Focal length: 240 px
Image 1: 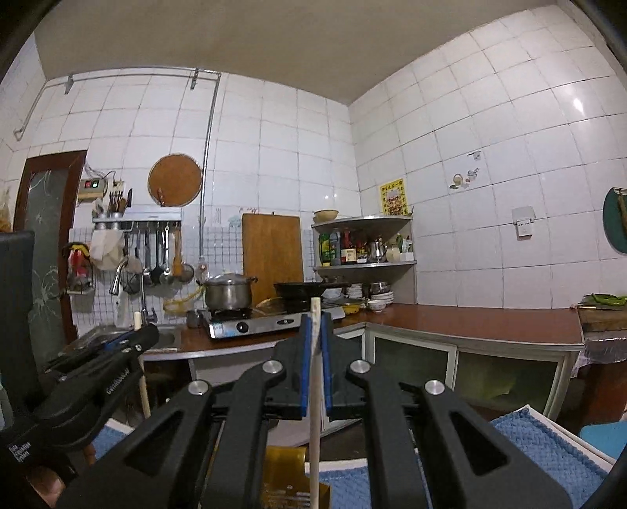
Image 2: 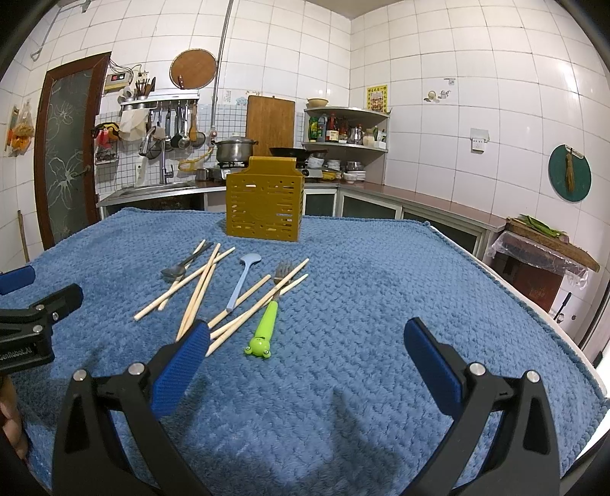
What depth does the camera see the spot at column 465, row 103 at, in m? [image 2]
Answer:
about 1.12 m
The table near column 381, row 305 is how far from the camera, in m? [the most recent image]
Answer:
about 0.28 m
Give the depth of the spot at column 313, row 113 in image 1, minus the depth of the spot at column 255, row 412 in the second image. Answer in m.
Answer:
1.79 m
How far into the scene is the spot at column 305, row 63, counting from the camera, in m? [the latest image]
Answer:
about 1.65 m
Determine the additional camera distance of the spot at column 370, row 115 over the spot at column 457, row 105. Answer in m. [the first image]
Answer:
about 0.72 m
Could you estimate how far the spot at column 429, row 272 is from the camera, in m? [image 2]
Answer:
about 0.38 m
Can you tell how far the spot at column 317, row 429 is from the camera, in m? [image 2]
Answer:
about 0.13 m
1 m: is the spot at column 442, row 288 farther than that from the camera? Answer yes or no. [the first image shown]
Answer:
yes
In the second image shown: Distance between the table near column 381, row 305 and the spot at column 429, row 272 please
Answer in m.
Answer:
about 0.16 m
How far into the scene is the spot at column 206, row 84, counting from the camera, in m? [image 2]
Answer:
about 1.31 m
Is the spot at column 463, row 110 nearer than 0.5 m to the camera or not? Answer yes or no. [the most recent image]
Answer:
no
